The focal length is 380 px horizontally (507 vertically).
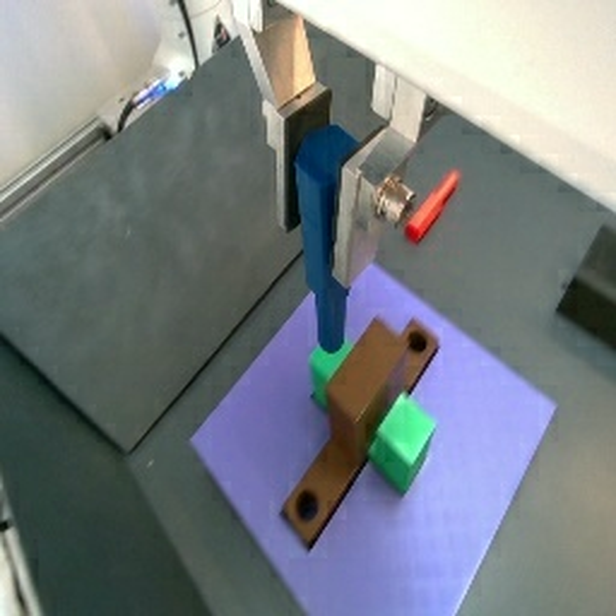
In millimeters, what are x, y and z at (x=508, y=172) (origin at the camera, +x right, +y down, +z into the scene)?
(289, -144, 518)

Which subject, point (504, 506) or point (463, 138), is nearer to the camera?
point (504, 506)

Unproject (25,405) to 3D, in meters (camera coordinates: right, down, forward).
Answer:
(-0.246, 0.063, 0.332)

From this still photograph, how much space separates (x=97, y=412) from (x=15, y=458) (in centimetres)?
10.9

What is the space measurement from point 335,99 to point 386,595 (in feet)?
1.458

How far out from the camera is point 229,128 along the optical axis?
45.0 centimetres

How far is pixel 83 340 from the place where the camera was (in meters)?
0.382

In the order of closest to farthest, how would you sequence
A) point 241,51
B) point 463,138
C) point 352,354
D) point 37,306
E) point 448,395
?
point 352,354
point 448,395
point 37,306
point 241,51
point 463,138

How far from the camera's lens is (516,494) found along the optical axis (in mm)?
340

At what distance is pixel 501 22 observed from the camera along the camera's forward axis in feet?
0.196

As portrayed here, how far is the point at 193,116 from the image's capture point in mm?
431

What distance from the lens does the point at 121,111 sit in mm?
704

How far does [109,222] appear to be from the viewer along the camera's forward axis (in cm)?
39.3

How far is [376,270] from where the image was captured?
40.6 centimetres

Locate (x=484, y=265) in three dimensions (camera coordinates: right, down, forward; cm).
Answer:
(22.3, -4.1, 45.5)

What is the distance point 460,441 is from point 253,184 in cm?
31.5

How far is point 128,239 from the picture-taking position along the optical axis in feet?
1.316

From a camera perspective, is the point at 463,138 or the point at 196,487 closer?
the point at 196,487

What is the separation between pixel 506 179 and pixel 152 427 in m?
0.513

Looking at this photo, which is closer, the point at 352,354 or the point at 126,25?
the point at 352,354

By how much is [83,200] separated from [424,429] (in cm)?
36.3

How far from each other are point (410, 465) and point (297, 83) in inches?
8.17

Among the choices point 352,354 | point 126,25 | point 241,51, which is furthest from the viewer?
point 126,25
